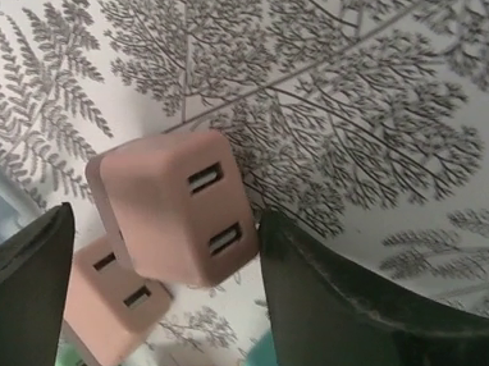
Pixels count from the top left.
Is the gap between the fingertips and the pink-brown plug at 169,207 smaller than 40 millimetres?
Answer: Yes
